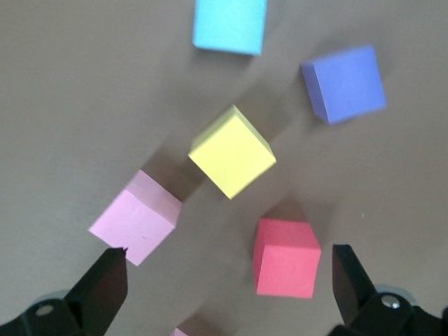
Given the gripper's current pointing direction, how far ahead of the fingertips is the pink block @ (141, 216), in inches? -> roughly 6.9 inches
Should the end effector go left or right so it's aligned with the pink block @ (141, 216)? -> left
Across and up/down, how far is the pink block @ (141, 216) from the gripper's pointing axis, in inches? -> left by 3.8 inches, down by 2.0 inches
